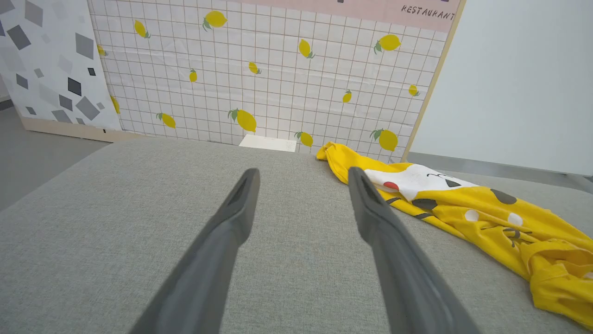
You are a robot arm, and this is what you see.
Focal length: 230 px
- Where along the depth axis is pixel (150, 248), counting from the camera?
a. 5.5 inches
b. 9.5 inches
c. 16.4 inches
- b
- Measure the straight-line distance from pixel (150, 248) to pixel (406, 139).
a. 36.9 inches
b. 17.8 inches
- a
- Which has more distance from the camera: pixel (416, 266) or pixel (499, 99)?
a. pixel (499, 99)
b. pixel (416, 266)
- a
